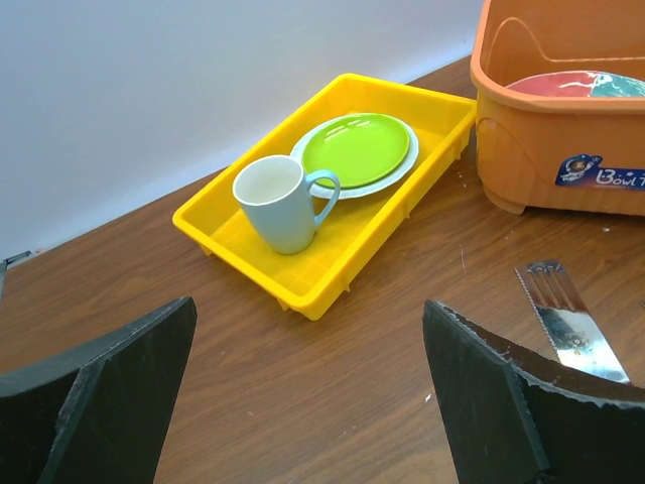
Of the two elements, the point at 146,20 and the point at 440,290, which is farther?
the point at 146,20

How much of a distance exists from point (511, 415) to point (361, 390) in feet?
1.044

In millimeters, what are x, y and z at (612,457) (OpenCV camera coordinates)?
(40, 30, 55)

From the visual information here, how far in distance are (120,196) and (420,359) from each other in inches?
21.54

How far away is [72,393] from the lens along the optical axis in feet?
0.253

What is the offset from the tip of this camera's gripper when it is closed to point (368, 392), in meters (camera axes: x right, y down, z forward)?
(0.046, 0.117, 0.227)

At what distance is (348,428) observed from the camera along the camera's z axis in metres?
0.360

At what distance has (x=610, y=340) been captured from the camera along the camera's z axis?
358 millimetres

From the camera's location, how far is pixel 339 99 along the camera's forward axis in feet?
2.096

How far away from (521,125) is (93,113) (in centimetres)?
55.4

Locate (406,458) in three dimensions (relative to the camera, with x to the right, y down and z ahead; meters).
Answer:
(0.067, 0.183, 0.335)

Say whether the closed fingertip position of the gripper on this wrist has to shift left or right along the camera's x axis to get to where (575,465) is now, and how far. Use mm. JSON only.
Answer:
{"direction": "right", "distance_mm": 47}

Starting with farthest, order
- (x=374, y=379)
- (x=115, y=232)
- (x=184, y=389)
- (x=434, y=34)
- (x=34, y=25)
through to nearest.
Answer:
(x=434, y=34) → (x=115, y=232) → (x=34, y=25) → (x=184, y=389) → (x=374, y=379)

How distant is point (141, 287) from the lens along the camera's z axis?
52.4cm

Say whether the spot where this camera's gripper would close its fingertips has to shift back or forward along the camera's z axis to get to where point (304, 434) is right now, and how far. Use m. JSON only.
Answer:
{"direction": "forward", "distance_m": 0.216}

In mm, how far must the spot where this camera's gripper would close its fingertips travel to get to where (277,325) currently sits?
306

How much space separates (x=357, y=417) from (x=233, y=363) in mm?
148

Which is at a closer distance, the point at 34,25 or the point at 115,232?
the point at 34,25

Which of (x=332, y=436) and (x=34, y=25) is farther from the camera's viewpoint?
(x=34, y=25)

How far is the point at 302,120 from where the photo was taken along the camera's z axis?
0.601 m

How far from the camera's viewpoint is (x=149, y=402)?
11.0 centimetres

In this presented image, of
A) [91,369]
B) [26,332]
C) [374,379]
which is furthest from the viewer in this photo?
[26,332]

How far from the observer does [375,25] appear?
0.644m

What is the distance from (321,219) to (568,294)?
28.2 centimetres

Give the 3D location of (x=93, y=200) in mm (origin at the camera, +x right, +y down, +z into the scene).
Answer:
(-384, -74, 634)

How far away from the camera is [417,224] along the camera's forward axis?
0.491 m

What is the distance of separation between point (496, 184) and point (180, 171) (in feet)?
1.631
